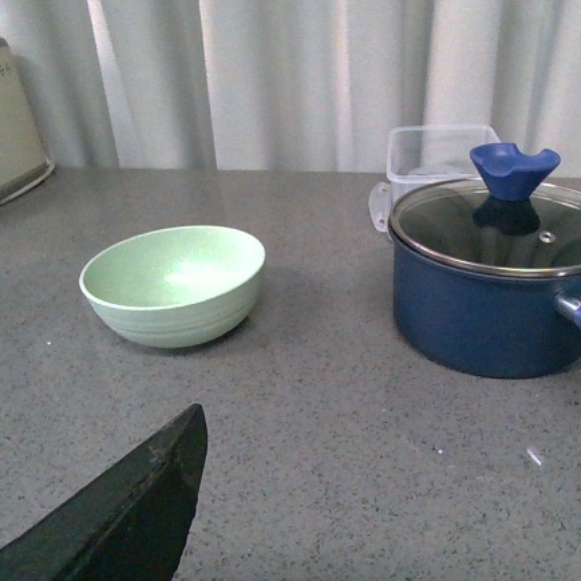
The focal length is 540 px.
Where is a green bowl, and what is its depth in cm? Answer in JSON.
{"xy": [166, 287], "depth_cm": 45.3}
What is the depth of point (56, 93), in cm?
74.2
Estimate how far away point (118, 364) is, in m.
0.386
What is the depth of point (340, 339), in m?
0.414
